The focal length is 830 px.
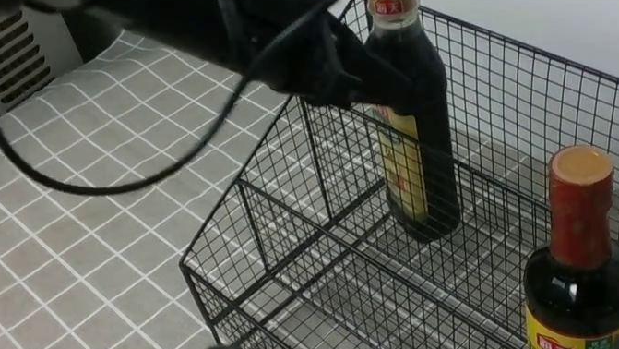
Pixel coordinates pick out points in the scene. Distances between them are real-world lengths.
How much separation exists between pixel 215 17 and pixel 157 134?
0.563 metres

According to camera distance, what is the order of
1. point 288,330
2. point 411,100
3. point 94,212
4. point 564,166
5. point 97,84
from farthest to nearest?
point 97,84 → point 94,212 → point 288,330 → point 411,100 → point 564,166

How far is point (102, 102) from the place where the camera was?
1136 mm

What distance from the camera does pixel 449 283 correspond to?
29.68 inches

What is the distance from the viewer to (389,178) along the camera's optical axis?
724 millimetres

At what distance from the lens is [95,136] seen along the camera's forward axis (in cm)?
107.8

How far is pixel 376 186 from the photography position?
0.865m

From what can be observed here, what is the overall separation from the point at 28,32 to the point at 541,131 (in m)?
0.726

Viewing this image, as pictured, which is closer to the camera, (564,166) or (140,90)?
(564,166)

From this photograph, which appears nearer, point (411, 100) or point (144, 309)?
point (411, 100)

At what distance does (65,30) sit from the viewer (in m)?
1.237

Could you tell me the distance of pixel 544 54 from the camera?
2.273 feet

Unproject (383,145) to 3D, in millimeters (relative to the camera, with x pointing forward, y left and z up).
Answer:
(699, -62, 24)

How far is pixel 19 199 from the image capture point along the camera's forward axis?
1.015 meters

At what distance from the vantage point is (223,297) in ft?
2.337

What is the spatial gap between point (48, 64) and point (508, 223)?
0.741 m

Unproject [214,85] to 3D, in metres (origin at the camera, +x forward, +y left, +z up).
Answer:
(1.106, 0.122, 0.115)

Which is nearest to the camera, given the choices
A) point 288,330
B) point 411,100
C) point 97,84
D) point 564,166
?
point 564,166

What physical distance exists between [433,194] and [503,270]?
4.18 inches

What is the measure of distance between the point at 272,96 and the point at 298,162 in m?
0.148

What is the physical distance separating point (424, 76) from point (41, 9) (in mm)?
268

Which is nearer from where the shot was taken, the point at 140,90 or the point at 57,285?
the point at 57,285

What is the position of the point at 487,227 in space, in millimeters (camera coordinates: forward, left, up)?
(793, -171, -51)
